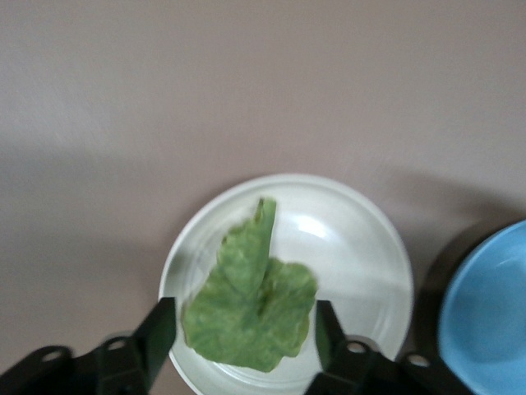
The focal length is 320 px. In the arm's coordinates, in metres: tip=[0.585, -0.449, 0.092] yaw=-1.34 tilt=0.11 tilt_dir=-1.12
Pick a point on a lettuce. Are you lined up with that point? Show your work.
Lettuce: pixel (251, 308)
Where the gripper would land: (241, 275)
Offset right in the image ≈ 0.008 m
Offset up in the image ≈ -0.028 m
Image right, in the arm's axes = (cos(yaw), sin(yaw)) = (cos(-1.34), sin(-1.34)) = (0.229, -0.973)
Image up, in the arm's axes = (-sin(yaw), cos(yaw)) = (0.973, 0.229)
Move = offset right × image right + offset up × image up = 0.008 × (0.229, -0.973) + (-0.028) × (0.973, 0.229) = (-0.025, -0.014) m
Target = tip + move = (0.585, -0.449) + (-0.025, -0.014) = (0.560, -0.463) m
Distance to move = √((-0.025)² + (-0.014)²) = 0.029 m
Lined up (within 0.02 m)? 0.029 ≥ 0.02, so no
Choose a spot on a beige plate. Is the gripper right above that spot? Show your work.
Beige plate: pixel (362, 246)
Where the gripper would land: (241, 275)
Offset right in the image ≈ 0.101 m
Offset up in the image ≈ 0.016 m
Image right, in the arm's axes = (cos(yaw), sin(yaw)) = (cos(-1.34), sin(-1.34)) = (0.229, -0.973)
Image up, in the arm's axes = (-sin(yaw), cos(yaw)) = (0.973, 0.229)
Move = offset right × image right + offset up × image up = 0.101 × (0.229, -0.973) + 0.016 × (0.973, 0.229) = (0.039, -0.095) m
Target = tip + move = (0.585, -0.449) + (0.039, -0.095) = (0.624, -0.544) m
Distance to move = √(0.039² + (-0.095)²) = 0.103 m
Lined up (within 0.02 m)? 0.103 ≥ 0.02, so no
